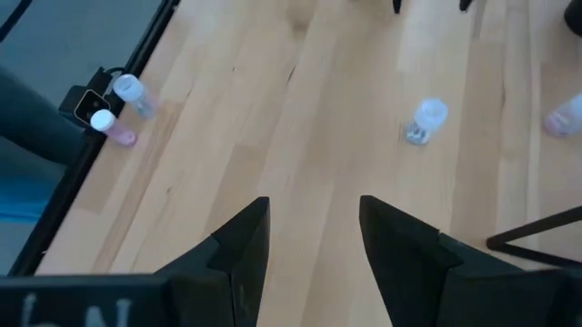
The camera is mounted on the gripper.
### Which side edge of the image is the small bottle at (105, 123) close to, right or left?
left

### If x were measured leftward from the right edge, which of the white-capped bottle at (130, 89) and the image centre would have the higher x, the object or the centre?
the object

